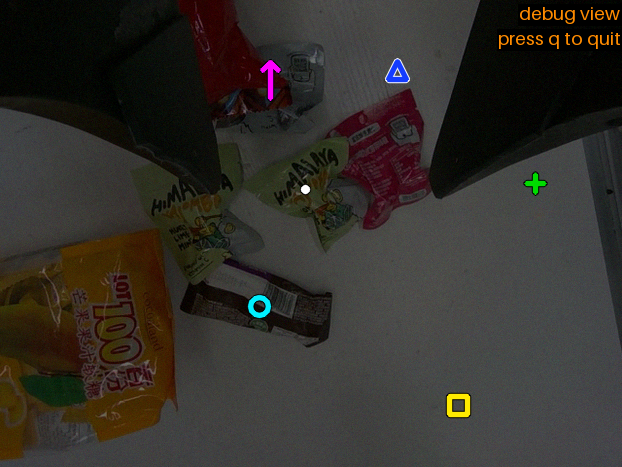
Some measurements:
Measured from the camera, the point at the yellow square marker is 38.3 centimetres away.
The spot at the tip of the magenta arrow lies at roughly 29.0 centimetres from the camera.
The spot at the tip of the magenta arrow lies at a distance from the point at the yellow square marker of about 36.7 centimetres.
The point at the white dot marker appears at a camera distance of 30.3 centimetres.
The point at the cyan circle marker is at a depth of 31.7 centimetres.
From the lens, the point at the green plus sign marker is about 34.1 centimetres away.
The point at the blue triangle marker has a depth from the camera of 30.8 centimetres.
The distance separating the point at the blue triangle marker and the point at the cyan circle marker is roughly 22.4 centimetres.
